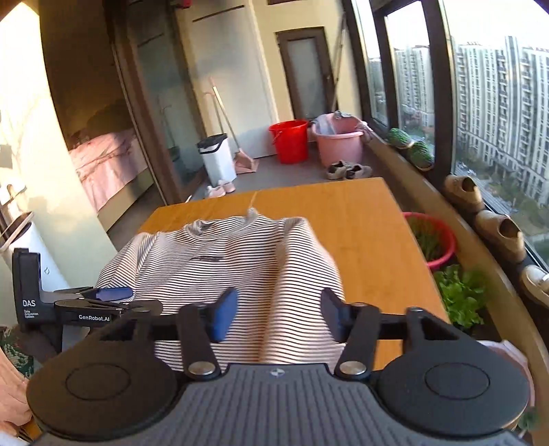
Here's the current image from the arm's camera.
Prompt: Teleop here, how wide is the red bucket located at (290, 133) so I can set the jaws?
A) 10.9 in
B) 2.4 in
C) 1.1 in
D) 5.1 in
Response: A)

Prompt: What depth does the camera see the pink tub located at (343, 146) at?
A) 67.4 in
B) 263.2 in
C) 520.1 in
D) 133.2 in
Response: A)

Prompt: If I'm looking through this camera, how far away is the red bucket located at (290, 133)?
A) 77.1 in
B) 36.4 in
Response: A)

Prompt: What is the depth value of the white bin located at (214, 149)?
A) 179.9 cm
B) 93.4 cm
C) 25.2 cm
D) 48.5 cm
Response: A)

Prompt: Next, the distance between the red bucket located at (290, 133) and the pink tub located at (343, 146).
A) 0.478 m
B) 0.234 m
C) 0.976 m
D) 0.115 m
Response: A)

